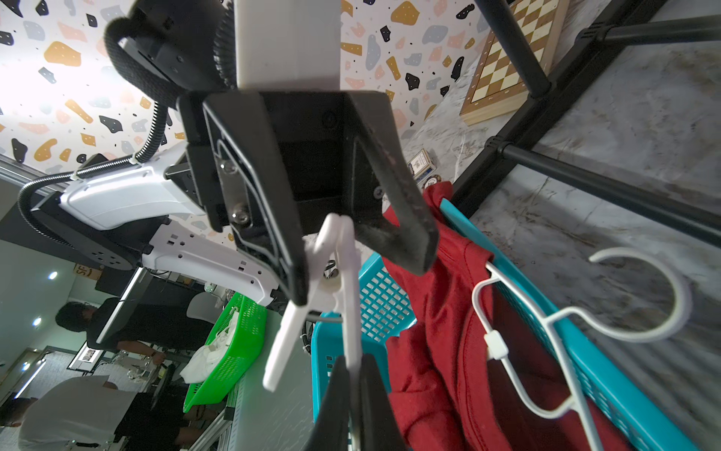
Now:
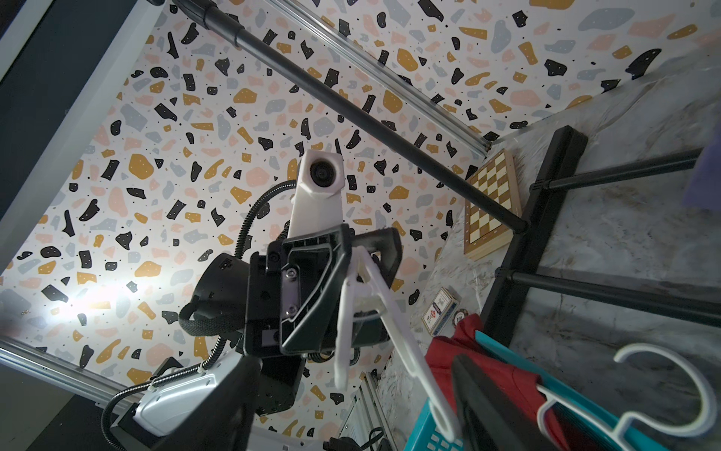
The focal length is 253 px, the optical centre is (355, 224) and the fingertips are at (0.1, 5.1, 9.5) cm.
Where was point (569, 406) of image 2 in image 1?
[510, 287]
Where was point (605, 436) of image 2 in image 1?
[534, 319]
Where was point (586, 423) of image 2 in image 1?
[521, 304]
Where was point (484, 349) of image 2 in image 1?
[445, 218]
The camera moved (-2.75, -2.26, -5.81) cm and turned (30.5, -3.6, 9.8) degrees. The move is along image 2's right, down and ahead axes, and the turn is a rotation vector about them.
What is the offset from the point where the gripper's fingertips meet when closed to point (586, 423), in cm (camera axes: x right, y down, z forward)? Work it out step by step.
Match in image 1: (521, 304)
Lens distortion: small, but non-square pixels can throw off triangulation
Depth: about 19.6 cm
Right of the camera: about 18.0 cm
Down from the camera: about 14.5 cm
From the fingertips = (right, down, depth) - fingertips = (18.0, 14.5, 19.6) - (0.1, 5.1, 9.5) = (17.9, 9.4, 10.1) cm
Between the fingers? no
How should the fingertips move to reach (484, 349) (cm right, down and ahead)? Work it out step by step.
Match in image 1: (445, 218)
Lens distortion: small
Corrected for the turn = (445, 218) rotated by (-30.5, 3.6, -9.8) degrees = (486, 345)
Disparity in y = 345 - 349 = -4 px, too small to triangulate
Depth: about 29.9 cm
Right of the camera: about 15.3 cm
Down from the camera: about 13.9 cm
From the fingertips = (right, down, depth) - fingertips = (15.3, 13.9, 29.9) - (0.1, 5.1, 9.5) = (15.2, 8.8, 20.4) cm
Between the fingers? no
